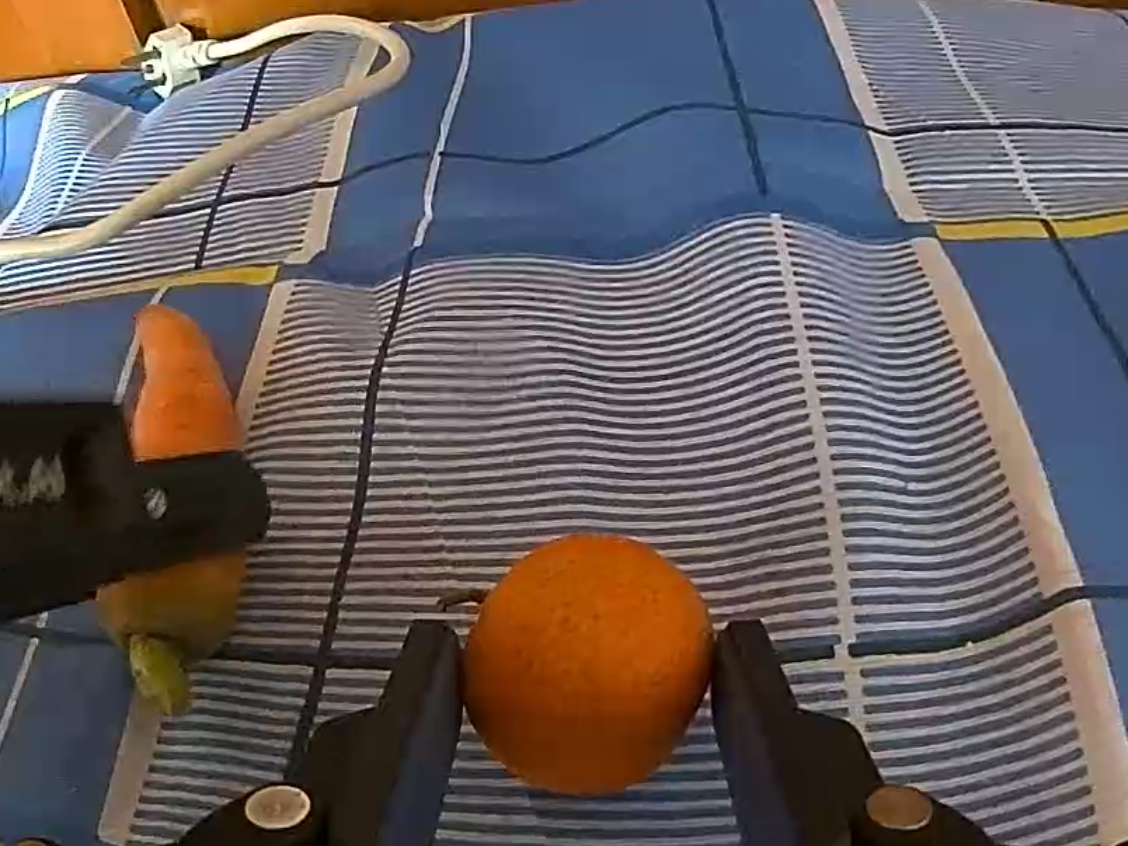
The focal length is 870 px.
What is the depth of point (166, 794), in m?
0.14
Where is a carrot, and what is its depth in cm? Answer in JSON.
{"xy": [170, 620], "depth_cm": 14.1}
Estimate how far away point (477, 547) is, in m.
0.16
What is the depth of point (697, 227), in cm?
21.0
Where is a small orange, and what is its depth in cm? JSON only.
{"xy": [591, 646], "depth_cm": 11.1}
